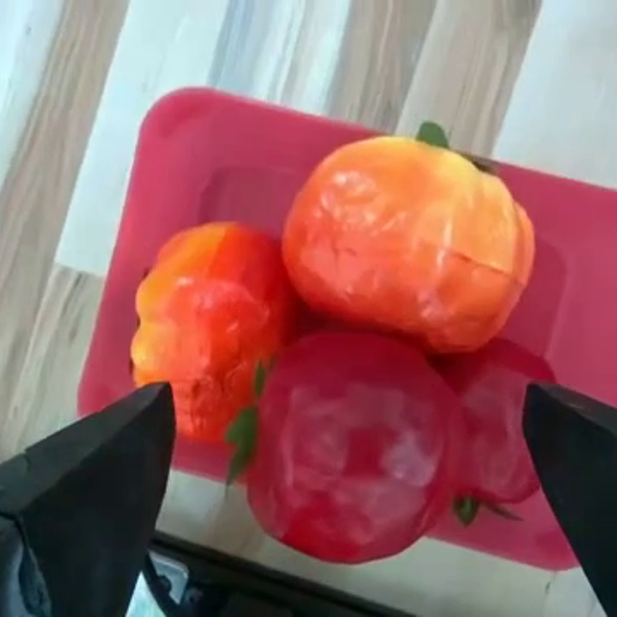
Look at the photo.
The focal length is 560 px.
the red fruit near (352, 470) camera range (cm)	13.4
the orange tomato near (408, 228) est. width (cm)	7.4
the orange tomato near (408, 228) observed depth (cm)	15.5
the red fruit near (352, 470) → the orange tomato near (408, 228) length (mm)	68
